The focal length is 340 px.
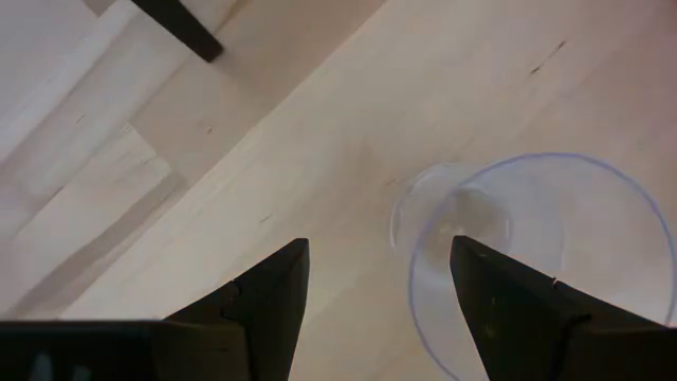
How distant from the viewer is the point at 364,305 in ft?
0.592

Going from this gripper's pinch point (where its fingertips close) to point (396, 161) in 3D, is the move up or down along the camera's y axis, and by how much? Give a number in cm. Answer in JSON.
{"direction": "up", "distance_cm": 3.5}

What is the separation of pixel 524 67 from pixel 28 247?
272 millimetres

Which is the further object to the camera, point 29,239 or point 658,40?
point 29,239

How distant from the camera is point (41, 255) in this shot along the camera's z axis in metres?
0.182

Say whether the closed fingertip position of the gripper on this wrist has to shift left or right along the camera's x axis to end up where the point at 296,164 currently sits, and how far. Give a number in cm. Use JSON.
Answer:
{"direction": "left", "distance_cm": 3.3}

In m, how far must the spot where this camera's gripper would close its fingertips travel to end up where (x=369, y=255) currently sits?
0.069

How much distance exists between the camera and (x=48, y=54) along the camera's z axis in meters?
0.171

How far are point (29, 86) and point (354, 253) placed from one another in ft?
0.616

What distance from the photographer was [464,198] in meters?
0.172

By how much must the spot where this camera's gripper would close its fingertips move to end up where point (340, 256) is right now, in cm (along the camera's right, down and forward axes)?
(-1.1, 1.3, 6.8)

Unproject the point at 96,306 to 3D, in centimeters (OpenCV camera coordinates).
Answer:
(-13.4, 6.1, 18.5)

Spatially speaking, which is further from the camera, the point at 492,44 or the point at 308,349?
the point at 308,349

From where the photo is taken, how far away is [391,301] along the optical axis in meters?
0.180

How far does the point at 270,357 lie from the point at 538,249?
0.152 meters

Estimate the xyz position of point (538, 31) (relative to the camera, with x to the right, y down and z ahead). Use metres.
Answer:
(0.095, -0.078, 0.162)

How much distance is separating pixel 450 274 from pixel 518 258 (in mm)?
36

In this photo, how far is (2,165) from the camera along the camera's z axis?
178mm

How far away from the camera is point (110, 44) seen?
169 millimetres

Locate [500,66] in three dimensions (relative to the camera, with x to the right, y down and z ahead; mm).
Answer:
(77, -62, 165)

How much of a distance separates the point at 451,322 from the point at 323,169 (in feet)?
0.343

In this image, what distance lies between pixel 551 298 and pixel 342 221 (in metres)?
0.118

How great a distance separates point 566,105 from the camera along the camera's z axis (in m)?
0.166

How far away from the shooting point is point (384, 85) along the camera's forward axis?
16.7 cm
